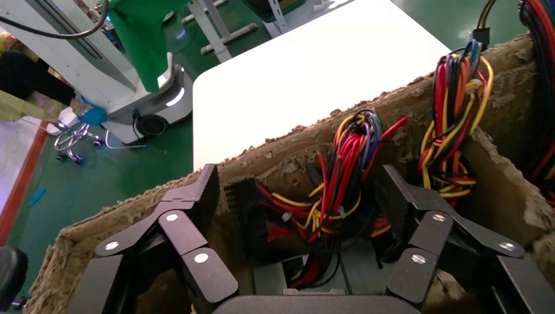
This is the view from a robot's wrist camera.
**Question:** How much farther away does the supply at column 307, row 278 sit than the spot at pixel column 465, row 103? A rough figure will do. (Use "null" if it's out of view.)
**Answer:** 9 centimeters

